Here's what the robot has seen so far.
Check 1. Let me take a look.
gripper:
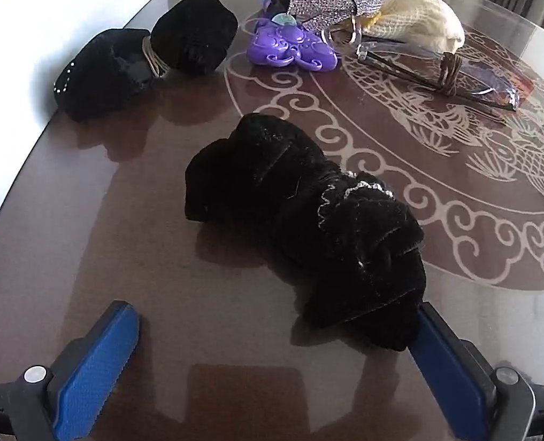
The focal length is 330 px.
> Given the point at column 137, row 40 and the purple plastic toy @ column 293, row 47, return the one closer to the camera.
The point at column 137, row 40.
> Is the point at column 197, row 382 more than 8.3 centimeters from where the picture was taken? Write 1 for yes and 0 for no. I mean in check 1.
1
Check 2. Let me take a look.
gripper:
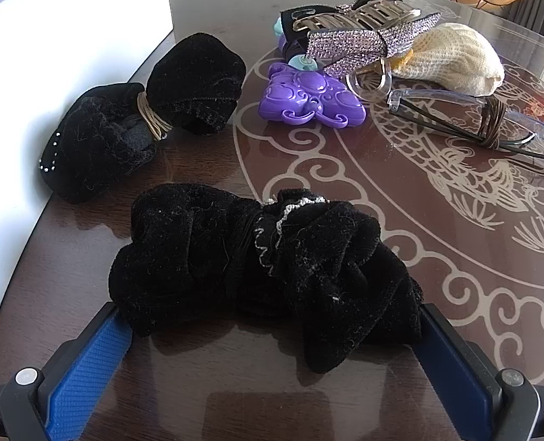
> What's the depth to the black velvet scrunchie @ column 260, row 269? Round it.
10 centimeters.
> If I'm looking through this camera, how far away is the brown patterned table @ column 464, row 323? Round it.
11 centimeters.
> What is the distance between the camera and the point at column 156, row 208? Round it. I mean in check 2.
10 centimeters.
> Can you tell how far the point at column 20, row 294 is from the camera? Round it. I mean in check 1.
11 centimeters.
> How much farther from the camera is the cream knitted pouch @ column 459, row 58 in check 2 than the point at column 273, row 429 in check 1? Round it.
8 centimeters.
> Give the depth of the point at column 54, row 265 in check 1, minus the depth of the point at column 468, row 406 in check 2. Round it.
6 centimeters.
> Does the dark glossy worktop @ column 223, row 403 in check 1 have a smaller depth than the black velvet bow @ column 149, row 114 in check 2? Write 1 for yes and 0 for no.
1
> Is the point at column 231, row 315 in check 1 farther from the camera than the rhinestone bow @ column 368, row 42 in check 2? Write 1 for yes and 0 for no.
0
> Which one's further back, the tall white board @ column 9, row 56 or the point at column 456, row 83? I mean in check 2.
The point at column 456, row 83.
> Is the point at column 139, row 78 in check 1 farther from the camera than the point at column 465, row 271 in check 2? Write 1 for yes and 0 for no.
1
